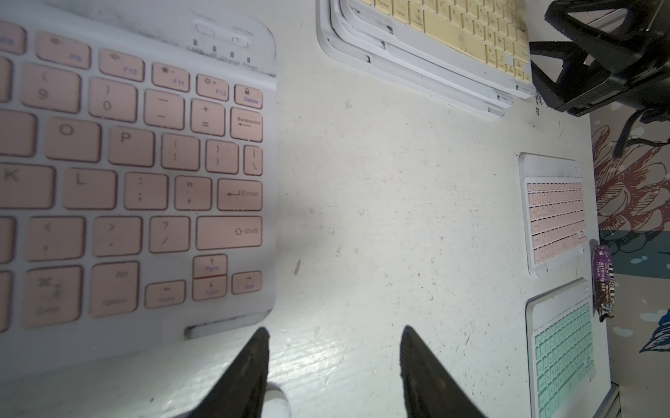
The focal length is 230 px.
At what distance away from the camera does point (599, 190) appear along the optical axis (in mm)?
528

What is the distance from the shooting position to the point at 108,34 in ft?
0.30

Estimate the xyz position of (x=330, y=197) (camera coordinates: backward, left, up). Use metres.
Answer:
(-0.149, 0.002, 0.005)

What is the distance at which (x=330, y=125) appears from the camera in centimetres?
15.2

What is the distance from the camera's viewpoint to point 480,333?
23.0 cm

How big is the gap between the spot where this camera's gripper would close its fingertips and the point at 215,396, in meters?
0.05

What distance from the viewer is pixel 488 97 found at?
0.24 meters

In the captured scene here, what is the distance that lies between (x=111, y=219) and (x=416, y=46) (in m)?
0.20

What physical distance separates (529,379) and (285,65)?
16.05 inches

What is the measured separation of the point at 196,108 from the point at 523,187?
35.9cm

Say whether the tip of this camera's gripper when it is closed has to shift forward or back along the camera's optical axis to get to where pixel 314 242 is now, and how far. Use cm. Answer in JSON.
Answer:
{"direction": "forward", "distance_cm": 4.6}

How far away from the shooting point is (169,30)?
102 millimetres

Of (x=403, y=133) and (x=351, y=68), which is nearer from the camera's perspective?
(x=351, y=68)

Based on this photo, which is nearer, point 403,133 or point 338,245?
point 338,245

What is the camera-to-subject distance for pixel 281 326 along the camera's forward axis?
0.419 ft

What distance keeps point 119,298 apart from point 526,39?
1.231 ft

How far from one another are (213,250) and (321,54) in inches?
5.08

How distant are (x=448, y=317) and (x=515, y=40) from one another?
259 millimetres

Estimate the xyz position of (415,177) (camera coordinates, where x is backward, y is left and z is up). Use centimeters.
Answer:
(-19.4, -6.8, 2.2)

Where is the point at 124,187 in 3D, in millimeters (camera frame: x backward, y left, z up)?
(-91, 81, 7)

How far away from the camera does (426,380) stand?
0.07 metres

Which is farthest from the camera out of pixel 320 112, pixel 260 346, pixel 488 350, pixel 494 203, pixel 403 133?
pixel 494 203

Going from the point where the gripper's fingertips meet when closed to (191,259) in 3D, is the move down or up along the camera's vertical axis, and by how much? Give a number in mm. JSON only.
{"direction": "up", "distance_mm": 28}

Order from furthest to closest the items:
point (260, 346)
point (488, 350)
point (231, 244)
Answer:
point (488, 350) > point (231, 244) > point (260, 346)

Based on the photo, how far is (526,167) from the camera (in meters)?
0.30

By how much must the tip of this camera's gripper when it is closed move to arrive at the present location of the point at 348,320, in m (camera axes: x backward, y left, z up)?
(-0.056, -0.010, -0.019)

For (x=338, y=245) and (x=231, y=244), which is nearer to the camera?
(x=231, y=244)
